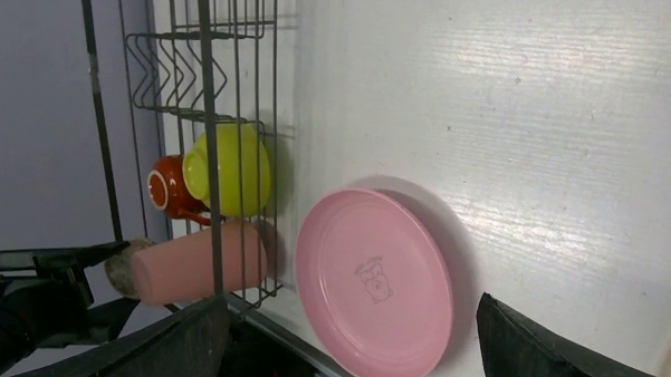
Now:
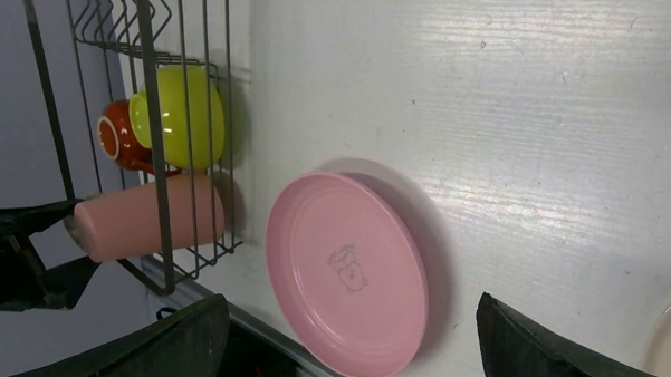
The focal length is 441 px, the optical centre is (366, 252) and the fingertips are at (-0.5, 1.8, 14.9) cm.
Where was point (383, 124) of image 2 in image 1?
[418, 147]
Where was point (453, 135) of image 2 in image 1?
[485, 160]
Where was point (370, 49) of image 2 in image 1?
[410, 78]
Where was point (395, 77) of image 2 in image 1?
[433, 105]
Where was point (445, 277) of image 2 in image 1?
[470, 291]
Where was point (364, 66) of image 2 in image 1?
[403, 93]
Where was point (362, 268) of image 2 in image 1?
[388, 279]
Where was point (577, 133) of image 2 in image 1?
[602, 165]
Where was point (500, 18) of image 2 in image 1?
[535, 58]
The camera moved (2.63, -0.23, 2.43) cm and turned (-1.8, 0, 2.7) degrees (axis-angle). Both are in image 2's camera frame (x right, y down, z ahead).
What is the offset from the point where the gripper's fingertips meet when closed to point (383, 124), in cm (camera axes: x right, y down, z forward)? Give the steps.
Match in image 1: (418, 147)
Lens distortion: small
Without the rotation = (418, 147) rotated by (1.8, 0, -2.7) degrees = (413, 130)
Shift in x = 413 - 383 = 30 px
Pixels from centre = 413 - 366 = 47 px
Depth = (focal length * move right - pixels from centre * move ahead) / shift = (441 * 2.63 - 47 * 2.43) / 30 = (1159.83 - 114.21) / 30 = 1045.62 / 30 = 34.9 cm
Right of the camera = (x - centre x) * depth / focal length = (383 - 366) * 34.9 / 441 = 1.3 cm
Down from the camera = (y - centre y) * depth / focal length = (124 - 252) * 34.9 / 441 = -10.1 cm
From the fingertips = (right, down, depth) - fingertips = (1.3, -10.1, 34.9) - (-0.5, 1.8, 14.9) = (1.8, -11.9, 20.0) cm
If I closed now, would that point be between the fingertips? no
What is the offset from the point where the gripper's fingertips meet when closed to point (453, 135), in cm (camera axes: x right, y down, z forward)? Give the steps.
Match in image 1: (485, 160)
Lens distortion: small
Without the rotation = (485, 160) rotated by (1.8, 0, -2.7) degrees = (481, 140)
Shift in x = 481 - 453 = 28 px
Pixels from centre = 481 - 366 = 115 px
Depth = (focal length * move right - pixels from centre * move ahead) / shift = (441 * 2.63 - 115 * 2.43) / 28 = (1159.83 - 279.45) / 28 = 880.38 / 28 = 31.4 cm
Right of the camera = (x - centre x) * depth / focal length = (453 - 366) * 31.4 / 441 = 6.2 cm
Down from the camera = (y - centre y) * depth / focal length = (135 - 252) * 31.4 / 441 = -8.3 cm
From the fingertips = (right, down, depth) - fingertips = (6.2, -8.3, 31.4) - (-0.5, 1.8, 14.9) = (6.7, -10.1, 16.5) cm
If I closed now, would that point be between the fingertips? no
